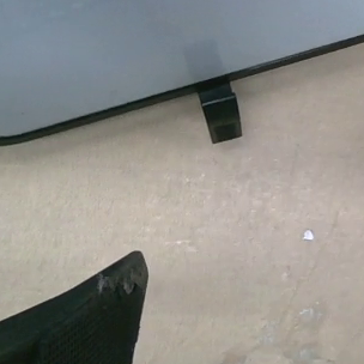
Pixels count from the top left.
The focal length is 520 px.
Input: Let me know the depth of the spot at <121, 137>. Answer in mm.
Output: 224 mm.
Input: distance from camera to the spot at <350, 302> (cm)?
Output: 26.1 cm.
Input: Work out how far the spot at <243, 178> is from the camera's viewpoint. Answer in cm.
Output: 23.5 cm.
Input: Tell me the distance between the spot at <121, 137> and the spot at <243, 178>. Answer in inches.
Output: 2.2 in.
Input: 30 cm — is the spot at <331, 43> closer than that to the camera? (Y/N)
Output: Y.
